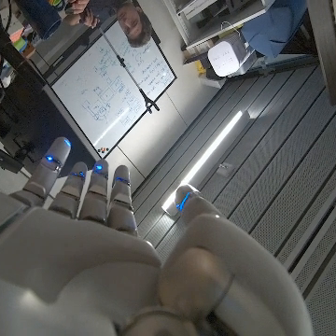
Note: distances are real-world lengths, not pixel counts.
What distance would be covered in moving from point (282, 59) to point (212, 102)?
0.81 m

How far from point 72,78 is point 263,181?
173.1 centimetres

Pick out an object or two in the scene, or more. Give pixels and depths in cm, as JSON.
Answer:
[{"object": "stand", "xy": [131, 77], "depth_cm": 199.8}]

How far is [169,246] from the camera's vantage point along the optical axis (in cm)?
176.3

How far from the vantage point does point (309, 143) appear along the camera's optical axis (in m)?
1.70

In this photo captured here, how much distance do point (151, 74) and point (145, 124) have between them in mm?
533

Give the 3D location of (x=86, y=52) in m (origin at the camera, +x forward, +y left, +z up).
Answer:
(1.720, 0.715, 0.924)

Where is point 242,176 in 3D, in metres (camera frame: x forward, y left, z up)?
(1.834, -0.591, -0.070)

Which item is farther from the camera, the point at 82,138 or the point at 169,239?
the point at 169,239

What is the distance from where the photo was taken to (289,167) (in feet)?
5.45

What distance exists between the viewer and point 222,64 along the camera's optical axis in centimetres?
212.3

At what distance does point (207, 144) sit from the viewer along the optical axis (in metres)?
2.36

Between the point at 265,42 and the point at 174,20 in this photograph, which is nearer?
the point at 265,42

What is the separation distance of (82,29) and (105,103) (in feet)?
1.94

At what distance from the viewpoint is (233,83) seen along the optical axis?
285.7 cm

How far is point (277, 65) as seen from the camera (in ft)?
8.14

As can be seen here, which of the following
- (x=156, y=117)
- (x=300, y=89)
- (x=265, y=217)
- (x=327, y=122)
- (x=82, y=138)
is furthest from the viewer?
(x=156, y=117)

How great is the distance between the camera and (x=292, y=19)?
64.89 inches
